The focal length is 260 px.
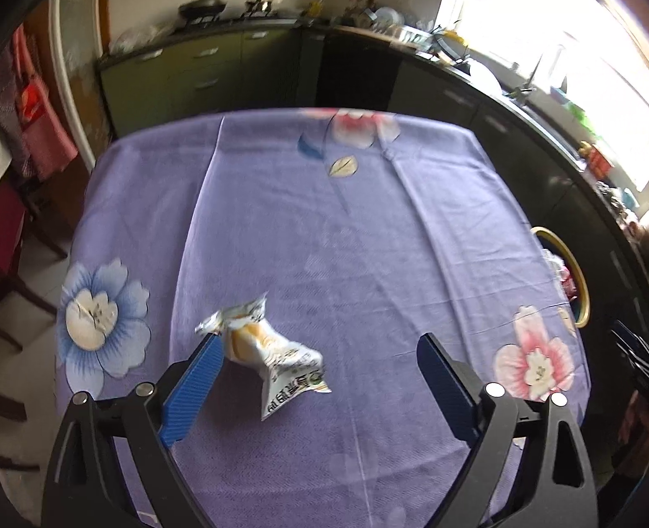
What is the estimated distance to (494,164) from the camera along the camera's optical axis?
2.256 feet

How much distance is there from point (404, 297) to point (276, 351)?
12.4 centimetres

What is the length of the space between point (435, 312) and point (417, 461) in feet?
0.424

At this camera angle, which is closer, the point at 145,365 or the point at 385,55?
the point at 145,365

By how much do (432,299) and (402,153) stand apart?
0.233 m

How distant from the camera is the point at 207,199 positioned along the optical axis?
244 mm

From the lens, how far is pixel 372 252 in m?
0.238

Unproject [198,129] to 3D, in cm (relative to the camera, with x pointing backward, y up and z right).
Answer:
(-28.7, 18.5, -17.1)

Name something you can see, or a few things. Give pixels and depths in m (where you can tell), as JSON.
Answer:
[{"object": "yellow-rimmed trash bin", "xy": [579, 283]}, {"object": "crumpled snack wrapper", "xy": [271, 350], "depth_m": 0.141}, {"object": "purple flowered tablecloth", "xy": [322, 245], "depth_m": 0.233}]

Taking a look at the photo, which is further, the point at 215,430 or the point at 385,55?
the point at 385,55

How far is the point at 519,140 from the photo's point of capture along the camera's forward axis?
0.564 meters

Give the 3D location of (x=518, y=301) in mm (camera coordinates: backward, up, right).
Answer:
(-234, -42, 225)

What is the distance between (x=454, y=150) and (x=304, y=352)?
0.419 m

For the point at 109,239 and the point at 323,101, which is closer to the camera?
the point at 109,239

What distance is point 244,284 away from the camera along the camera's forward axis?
0.201 metres

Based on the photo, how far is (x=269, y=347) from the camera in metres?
0.142

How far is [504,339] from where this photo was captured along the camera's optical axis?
20.6 centimetres

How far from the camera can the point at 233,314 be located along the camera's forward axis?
0.159 meters
